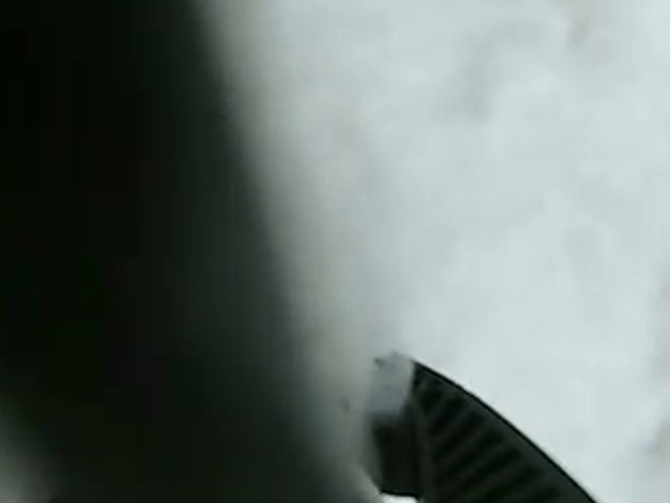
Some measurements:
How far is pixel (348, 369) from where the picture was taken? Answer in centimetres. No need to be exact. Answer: Depth: 13 centimetres.
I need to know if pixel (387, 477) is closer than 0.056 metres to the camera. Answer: no
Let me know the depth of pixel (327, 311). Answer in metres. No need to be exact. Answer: About 0.14 metres.
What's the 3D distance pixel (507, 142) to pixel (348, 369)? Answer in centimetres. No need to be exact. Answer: Best guess: 4 centimetres.
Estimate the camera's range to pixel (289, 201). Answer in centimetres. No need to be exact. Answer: 14 centimetres or so.
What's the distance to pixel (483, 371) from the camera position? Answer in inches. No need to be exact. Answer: It's roughly 5 inches from the lens.
